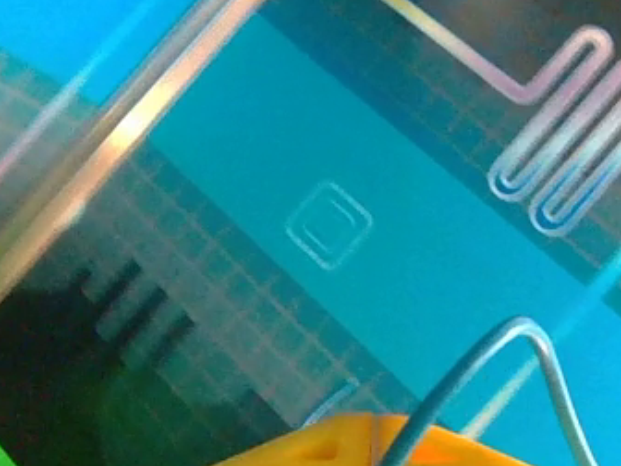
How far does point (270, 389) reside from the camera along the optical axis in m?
0.75

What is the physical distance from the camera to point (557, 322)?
68.2cm

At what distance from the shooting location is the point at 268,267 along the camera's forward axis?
768mm

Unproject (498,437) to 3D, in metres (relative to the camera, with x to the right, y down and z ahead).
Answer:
(0.180, 0.195, 0.685)

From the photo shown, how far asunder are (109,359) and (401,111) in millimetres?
412

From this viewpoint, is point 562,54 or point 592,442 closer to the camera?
point 592,442

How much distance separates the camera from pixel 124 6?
2.365 feet

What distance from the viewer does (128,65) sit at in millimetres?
788

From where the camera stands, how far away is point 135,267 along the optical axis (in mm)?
809

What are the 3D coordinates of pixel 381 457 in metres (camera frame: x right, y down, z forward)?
(0.008, 0.024, 0.077)

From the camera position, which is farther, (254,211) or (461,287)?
(254,211)

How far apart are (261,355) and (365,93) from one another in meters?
0.30

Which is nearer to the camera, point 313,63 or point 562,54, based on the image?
point 562,54

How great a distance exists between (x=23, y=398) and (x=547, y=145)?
2.057 feet

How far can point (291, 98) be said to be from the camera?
78.4 cm

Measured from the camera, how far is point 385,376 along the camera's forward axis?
722 mm

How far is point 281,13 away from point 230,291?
0.31 meters
